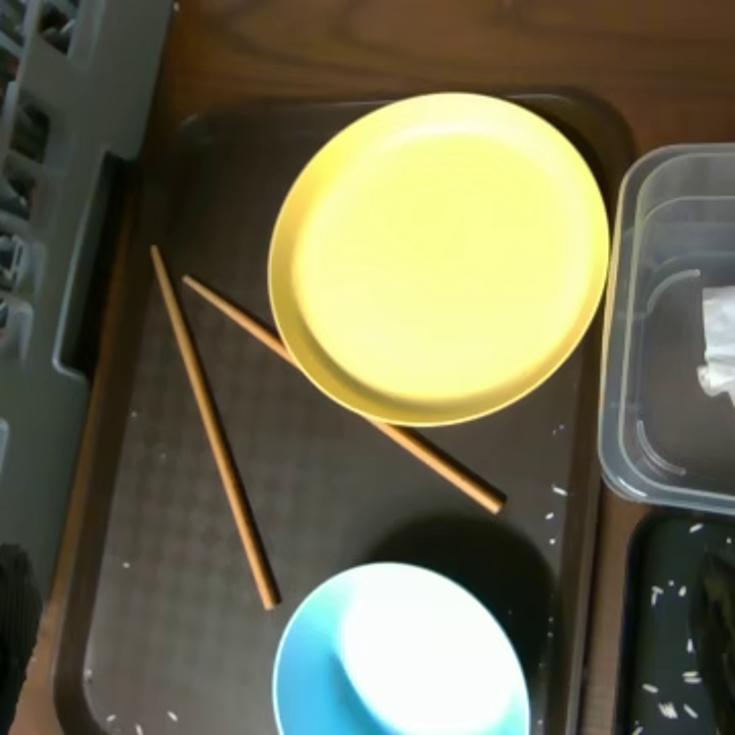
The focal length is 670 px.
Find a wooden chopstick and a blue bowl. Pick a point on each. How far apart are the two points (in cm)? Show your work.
Wooden chopstick: pixel (486, 497), depth ~ 34.0 cm
Blue bowl: pixel (395, 660), depth ~ 34.0 cm
Offset across the image ~ 9.6 cm
Depth offset = 34.0 - 34.0 = 0.0 cm
Total distance = sqrt(offset across the image**2 + depth offset**2) = sqrt(9.6**2 + 0.0**2) = 9.6 cm
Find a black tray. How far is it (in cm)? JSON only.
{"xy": [168, 656], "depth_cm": 38.7}
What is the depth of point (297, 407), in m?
0.39
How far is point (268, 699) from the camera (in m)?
0.36
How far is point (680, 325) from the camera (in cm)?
32.1
